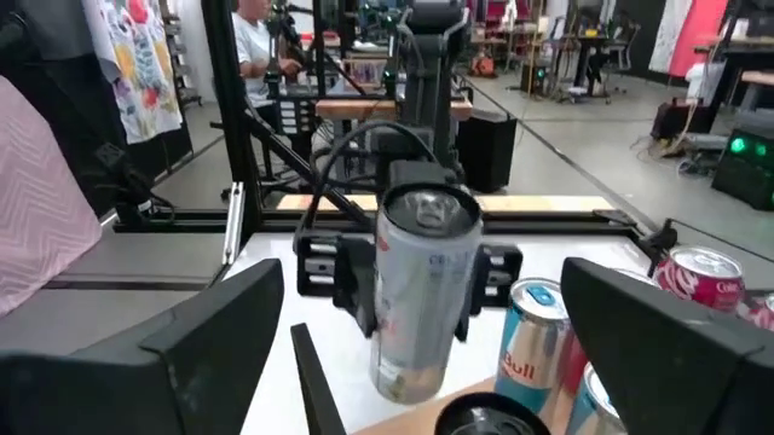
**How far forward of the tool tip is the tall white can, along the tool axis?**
3.5 in

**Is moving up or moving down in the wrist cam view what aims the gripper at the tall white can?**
down

